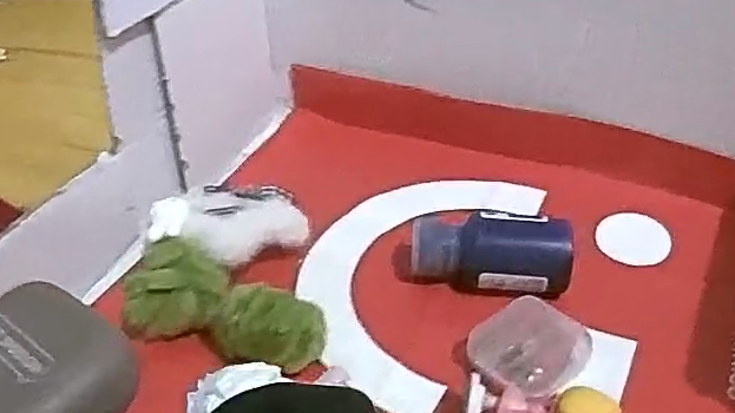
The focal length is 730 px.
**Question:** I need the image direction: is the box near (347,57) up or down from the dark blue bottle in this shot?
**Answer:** up

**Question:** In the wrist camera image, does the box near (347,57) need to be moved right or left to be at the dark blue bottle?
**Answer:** right

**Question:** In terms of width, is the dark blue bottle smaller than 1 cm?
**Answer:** no

